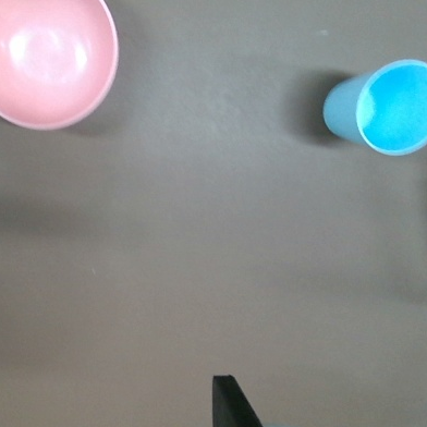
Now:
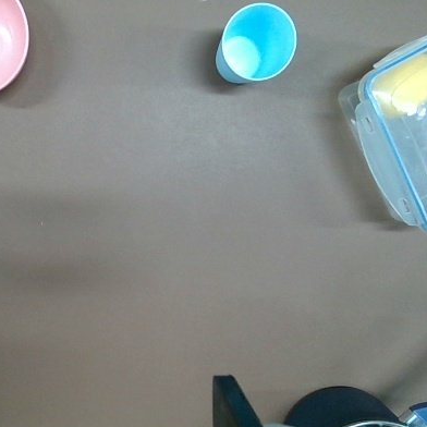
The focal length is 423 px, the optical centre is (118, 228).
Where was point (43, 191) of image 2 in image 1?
[99, 234]
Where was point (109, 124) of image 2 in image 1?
[187, 167]
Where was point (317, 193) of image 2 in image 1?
[404, 265]
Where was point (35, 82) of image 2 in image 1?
[106, 107]
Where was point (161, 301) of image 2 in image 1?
[215, 362]
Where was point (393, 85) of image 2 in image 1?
out of view
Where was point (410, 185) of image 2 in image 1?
out of view
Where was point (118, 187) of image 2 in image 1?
[186, 239]
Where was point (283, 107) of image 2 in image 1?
[388, 168]
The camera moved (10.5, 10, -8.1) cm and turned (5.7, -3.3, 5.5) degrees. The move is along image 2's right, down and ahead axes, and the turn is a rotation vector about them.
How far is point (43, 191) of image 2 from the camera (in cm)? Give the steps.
Same point in image 1: (99, 234)
Lens distortion: small
Without the rotation = (99, 234) rotated by (-5.7, 3.3, -5.5) degrees = (126, 277)
Disparity in y = 277 − 191 = 86 px
Pixels from centre = 277 − 228 = 49 px
Depth = (focal length × move down − pixels from centre × move ahead) ÷ disparity = (423 × 10 − 49 × (-8.1)) ÷ 86 = (4230 − (-396.9)) ÷ 86 = 4626.9 ÷ 86 = 53.8 cm
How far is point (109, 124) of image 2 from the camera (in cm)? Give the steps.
Same point in image 1: (187, 167)
Lens distortion: small
Without the rotation = (187, 167) rotated by (-5.7, 3.3, -5.5) degrees = (207, 202)
Disparity in x = 207 − 109 = 98 px
Pixels from centre = 207 − 118 = 89 px
Depth = (focal length × move right − pixels from centre × move ahead) ÷ disparity = (423 × 10.5 − 89 × (-8.1)) ÷ 98 = (4441.5 − (-720.9)) ÷ 98 = 5162.4 ÷ 98 = 52.7 cm
